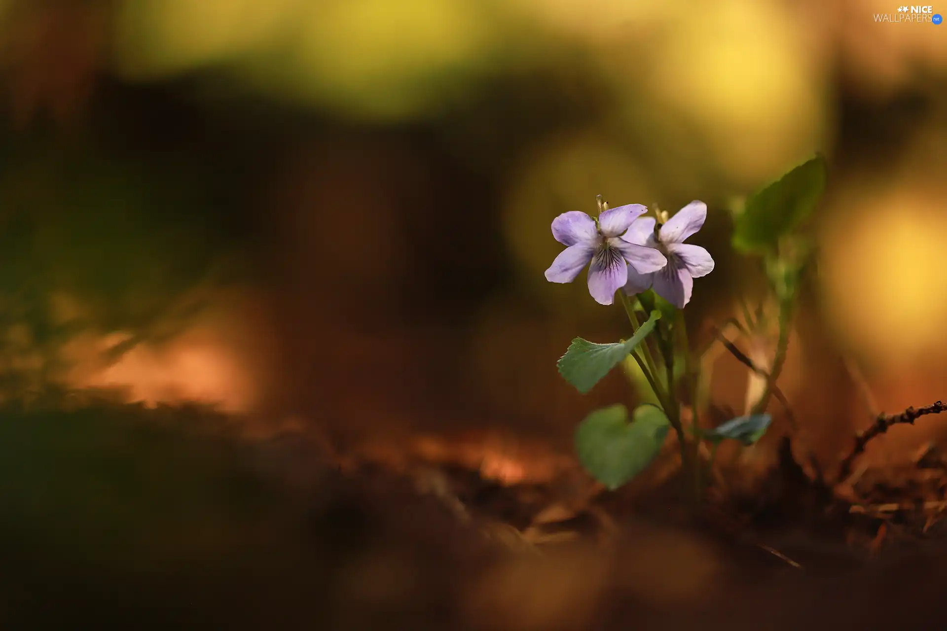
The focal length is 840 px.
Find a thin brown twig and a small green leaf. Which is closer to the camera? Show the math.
Thin brown twig: at (757, 372), depth ≈ 16.2 cm
Small green leaf: at (599, 357), depth ≈ 12.7 cm
Comparison: 12.7 < 16.2
Answer: small green leaf
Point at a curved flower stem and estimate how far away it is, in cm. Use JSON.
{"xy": [643, 344], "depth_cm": 14.1}
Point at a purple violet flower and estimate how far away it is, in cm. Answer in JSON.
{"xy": [601, 251], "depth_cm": 13.6}
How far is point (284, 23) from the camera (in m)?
0.203
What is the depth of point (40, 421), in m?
0.163
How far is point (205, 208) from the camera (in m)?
0.200
